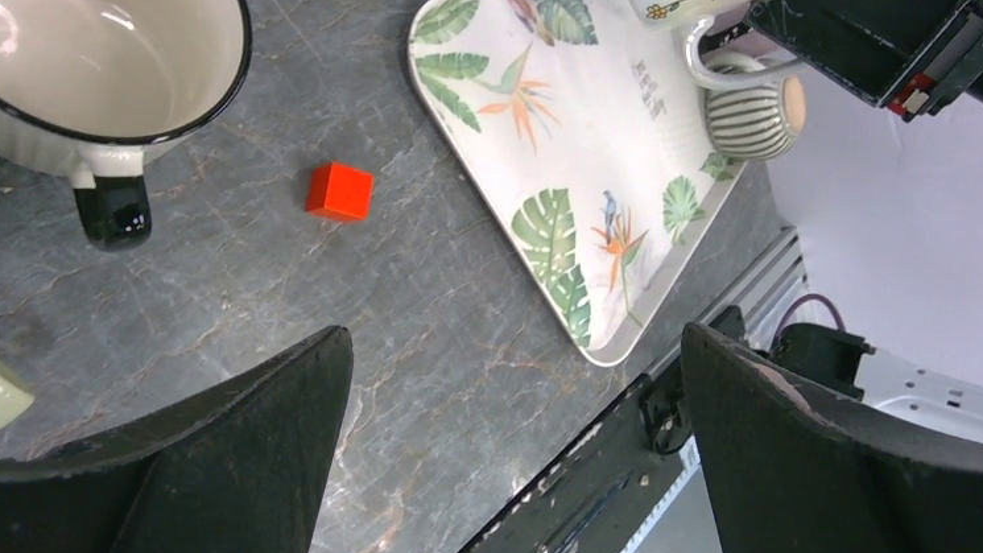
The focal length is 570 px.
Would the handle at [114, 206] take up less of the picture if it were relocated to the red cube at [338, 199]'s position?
Yes.
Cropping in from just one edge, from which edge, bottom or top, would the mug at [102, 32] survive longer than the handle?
Bottom.
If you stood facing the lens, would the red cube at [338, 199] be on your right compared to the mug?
No.
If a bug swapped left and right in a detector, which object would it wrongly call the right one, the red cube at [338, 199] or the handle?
The handle.
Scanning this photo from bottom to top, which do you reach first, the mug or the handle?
The handle.
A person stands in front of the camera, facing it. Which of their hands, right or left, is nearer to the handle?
Right.
